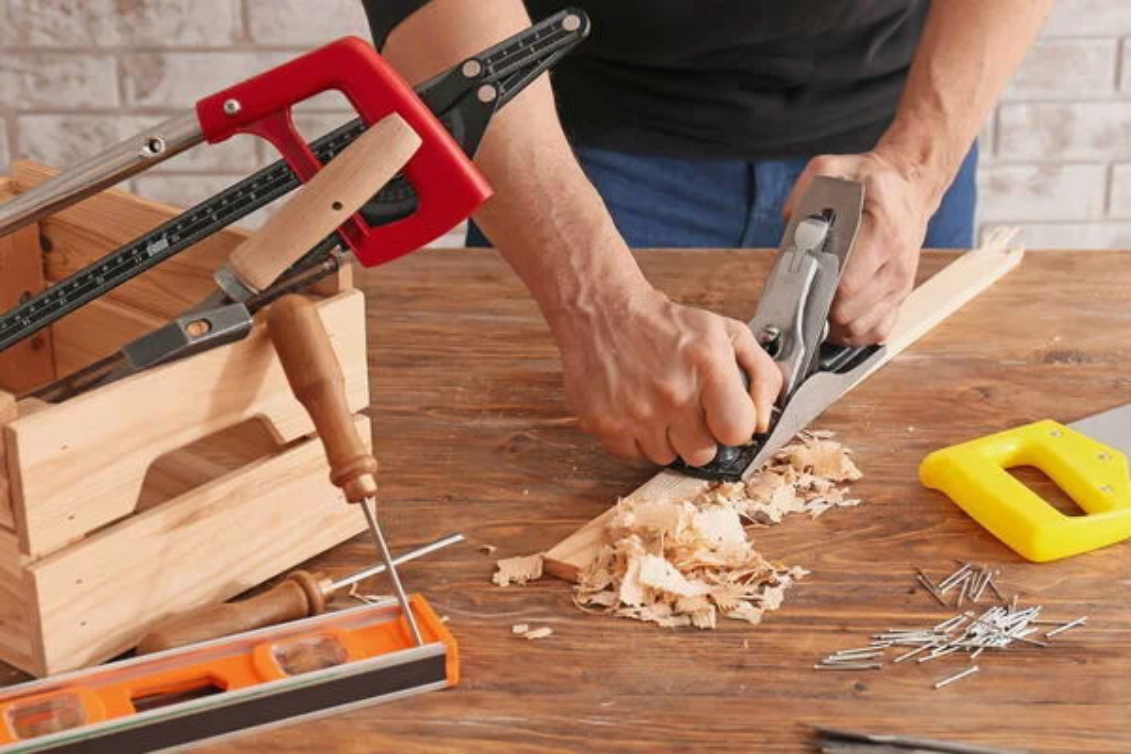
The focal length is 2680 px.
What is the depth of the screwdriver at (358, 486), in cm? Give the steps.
Edge pixels: (272, 304), (422, 643)
Actual size across the view ≈ 19.7 cm
Apparent size = sqrt((422 - 272)^2 + (643 - 304)^2) = 371 px
Distance = focal length * actual size / apparent size = 2680 * 19.7 / 371 = 142.3 cm
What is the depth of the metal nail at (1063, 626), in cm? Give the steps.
Edge pixels: (1044, 635), (1087, 618)
Actual size across the view ≈ 2.5 cm
Apparent size = sqrt((1087 - 1044)^2 + (635 - 618)^2) = 46 px
Distance = focal length * actual size / apparent size = 2680 * 2.5 / 46 = 145.7 cm
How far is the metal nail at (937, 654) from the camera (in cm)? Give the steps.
Edge pixels: (917, 660), (957, 646)
Actual size across the view ≈ 2.2 cm
Apparent size = sqrt((957 - 917)^2 + (660 - 646)^2) = 42 px
Distance = focal length * actual size / apparent size = 2680 * 2.2 / 42 = 140.4 cm
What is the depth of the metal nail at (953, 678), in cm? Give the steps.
Edge pixels: (934, 688), (979, 667)
Actual size across the view ≈ 2.6 cm
Apparent size = sqrt((979 - 934)^2 + (688 - 667)^2) = 50 px
Distance = focal length * actual size / apparent size = 2680 * 2.6 / 50 = 139.4 cm
